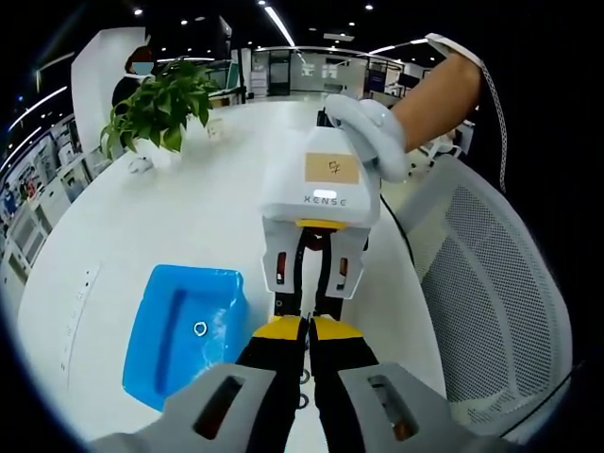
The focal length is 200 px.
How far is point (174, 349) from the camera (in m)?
0.163
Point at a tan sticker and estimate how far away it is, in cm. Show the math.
Position in the image: (324, 167)
Edges: (306, 167), (358, 169)
Size in the image = √((358 - 306)² + (169 - 167)²) = 52 px
Physical size ≈ 2.5 cm
Depth = focal length × physical size / size in the image = 200 × 2.5 / 52 = 9.6 cm
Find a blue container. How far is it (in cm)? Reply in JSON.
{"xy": [190, 327], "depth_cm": 18.8}
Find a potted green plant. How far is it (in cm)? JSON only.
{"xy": [171, 98], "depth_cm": 32.1}
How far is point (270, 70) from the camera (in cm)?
458.9
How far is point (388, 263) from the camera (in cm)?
27.6
